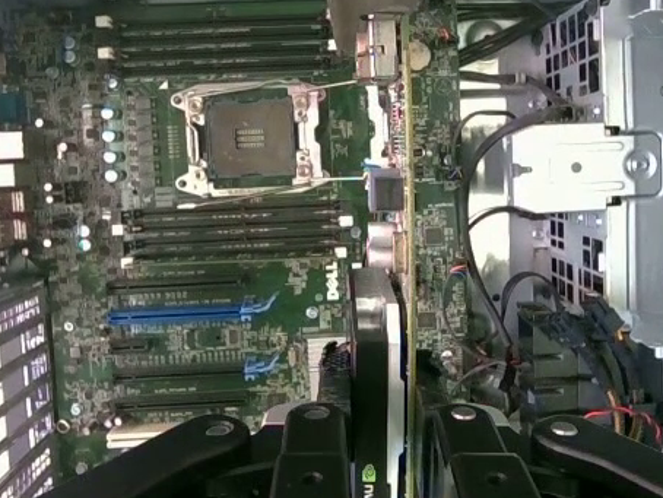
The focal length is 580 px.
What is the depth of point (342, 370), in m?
0.141
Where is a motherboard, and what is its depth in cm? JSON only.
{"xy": [219, 171], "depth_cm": 38.6}
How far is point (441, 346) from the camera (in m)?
0.401
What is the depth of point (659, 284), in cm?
32.4
